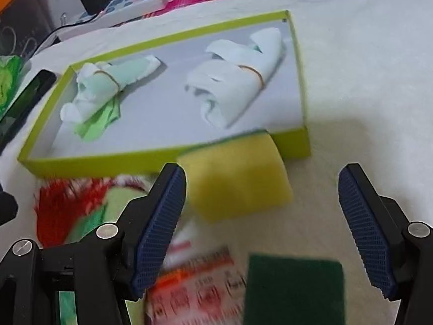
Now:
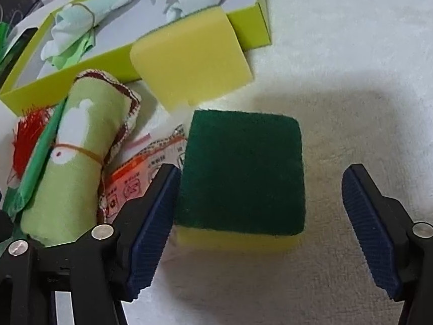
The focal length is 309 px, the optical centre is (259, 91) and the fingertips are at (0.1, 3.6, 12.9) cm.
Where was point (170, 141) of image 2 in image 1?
[215, 262]
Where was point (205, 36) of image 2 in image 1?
[253, 168]
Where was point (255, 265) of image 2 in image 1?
out of view
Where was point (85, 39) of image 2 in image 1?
[109, 108]
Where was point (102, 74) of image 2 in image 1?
[143, 186]
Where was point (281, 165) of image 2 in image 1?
[325, 306]
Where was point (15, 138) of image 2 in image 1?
[37, 204]
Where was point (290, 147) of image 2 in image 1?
[334, 291]
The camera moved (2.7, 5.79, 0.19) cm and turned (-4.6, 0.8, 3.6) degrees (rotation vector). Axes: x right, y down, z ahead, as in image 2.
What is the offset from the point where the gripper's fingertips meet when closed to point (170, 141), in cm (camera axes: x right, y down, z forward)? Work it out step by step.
Same point in image 1: (215, 262)
Lens distortion: too large to triangulate
Estimated depth ≈ 15.9 cm
Right of the camera ≈ -4.8 cm
Down from the camera ≈ 2.7 cm
Offset = (right, down, depth) - fingertips = (-4.8, 2.7, 15.9) - (0.1, 3.6, 12.9) = (-4.9, -0.9, 3.0) cm
Between the fingers? no
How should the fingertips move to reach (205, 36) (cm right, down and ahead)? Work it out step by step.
Same point in image 1: (253, 168)
Lens distortion: small
Corrected for the turn = (253, 168) rotated by (4.6, -0.8, -3.6) degrees = (253, 142)
Disparity in y = 142 - 36 = 106 px
Pixels from centre = 142 - 91 = 51 px
Depth = (focal length · move down - pixels from centre · move ahead) / disparity = (309 · 5.79 - 51 · 0.19) / 106 = (1789.11 - 9.69) / 106 = 1779.42 / 106 = 16.8 cm
Right of the camera = (x - centre x) · depth / focal length = (205 - 259) · 16.8 / 309 = -2.9 cm
Down from the camera = (y - centre y) · depth / focal length = (36 - 91) · 16.8 / 309 = -3.0 cm
Offset = (right, down, depth) - fingertips = (-2.9, -3.0, 16.8) - (0.1, 3.6, 12.9) = (-3.0, -6.6, 3.9) cm
Between the fingers? no
